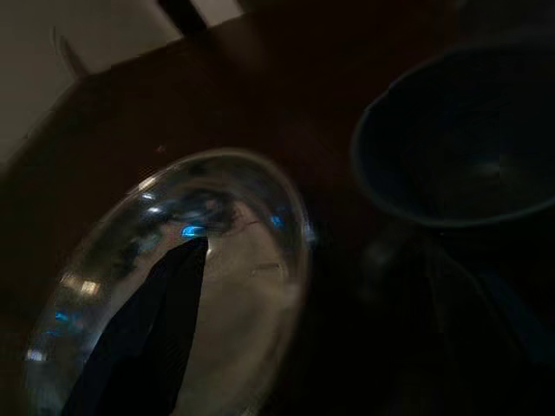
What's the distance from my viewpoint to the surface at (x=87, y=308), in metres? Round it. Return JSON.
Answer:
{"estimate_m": 0.24}
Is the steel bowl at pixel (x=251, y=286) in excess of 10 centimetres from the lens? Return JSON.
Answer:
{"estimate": true}
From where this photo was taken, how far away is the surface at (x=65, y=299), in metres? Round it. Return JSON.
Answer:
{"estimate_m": 0.25}
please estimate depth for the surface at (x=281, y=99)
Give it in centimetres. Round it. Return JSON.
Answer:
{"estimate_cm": 34}
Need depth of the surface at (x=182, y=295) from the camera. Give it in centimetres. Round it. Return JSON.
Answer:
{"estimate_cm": 9}
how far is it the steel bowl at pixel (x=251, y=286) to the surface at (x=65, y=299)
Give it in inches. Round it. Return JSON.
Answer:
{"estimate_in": 5}
